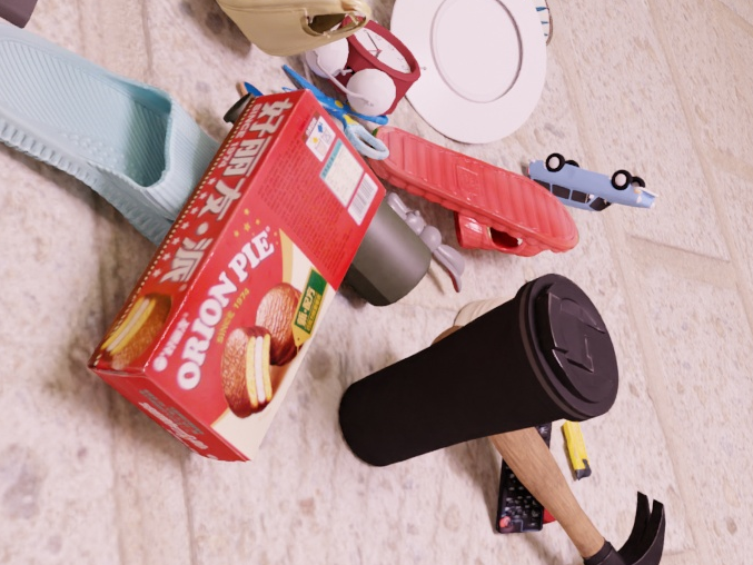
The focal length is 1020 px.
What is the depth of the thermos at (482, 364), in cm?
77.0
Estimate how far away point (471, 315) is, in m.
0.940
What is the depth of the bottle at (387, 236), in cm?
84.3
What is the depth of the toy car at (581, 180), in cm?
116.4
